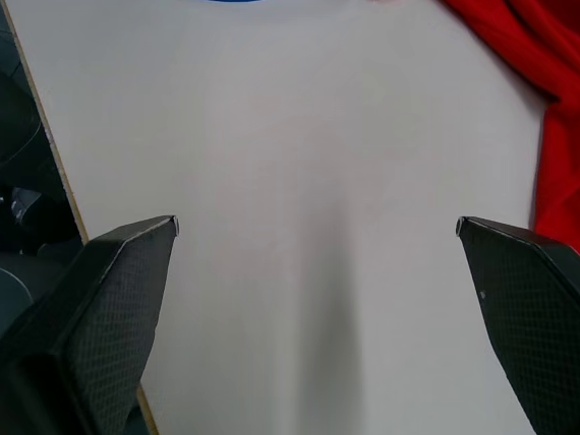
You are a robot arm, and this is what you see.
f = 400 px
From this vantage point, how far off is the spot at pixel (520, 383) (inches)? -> 2.9
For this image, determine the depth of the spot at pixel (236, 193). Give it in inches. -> 6.0
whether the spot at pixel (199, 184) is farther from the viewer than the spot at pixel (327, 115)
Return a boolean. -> False
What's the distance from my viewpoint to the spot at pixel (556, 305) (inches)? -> 2.5
